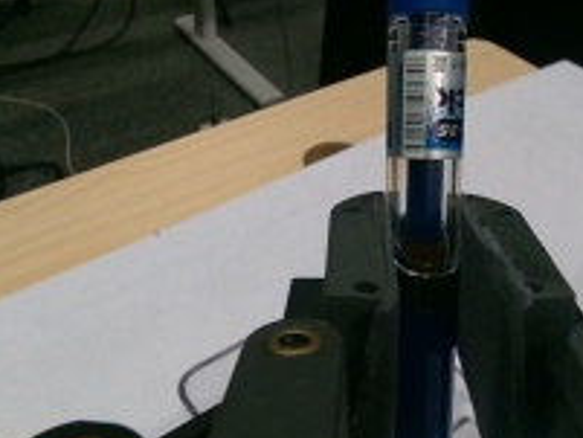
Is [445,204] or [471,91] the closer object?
[445,204]

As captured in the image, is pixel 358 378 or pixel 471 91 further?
pixel 471 91

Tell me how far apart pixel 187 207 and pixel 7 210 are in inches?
4.26

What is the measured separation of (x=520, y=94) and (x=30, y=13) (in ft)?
5.798

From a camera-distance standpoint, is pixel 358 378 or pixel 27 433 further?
pixel 27 433

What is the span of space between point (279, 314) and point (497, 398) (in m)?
0.254

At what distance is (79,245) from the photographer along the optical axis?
393 mm

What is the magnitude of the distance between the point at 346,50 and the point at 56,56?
80.0 cm

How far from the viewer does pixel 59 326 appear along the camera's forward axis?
32.5 centimetres

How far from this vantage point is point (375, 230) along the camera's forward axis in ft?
0.307

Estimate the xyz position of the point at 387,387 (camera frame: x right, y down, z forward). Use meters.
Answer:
(0.012, 0.021, 0.078)

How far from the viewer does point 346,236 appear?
0.092 meters

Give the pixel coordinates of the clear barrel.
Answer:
(424,172)

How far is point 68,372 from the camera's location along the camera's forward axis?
0.305 metres

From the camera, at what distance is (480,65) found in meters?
0.564

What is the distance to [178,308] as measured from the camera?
33.2 cm

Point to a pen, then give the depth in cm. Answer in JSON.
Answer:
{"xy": [427, 111], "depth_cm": 8.5}

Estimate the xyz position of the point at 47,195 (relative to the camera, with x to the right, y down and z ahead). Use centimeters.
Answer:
(-15.3, -1.4, 42.7)

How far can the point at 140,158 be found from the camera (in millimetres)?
456
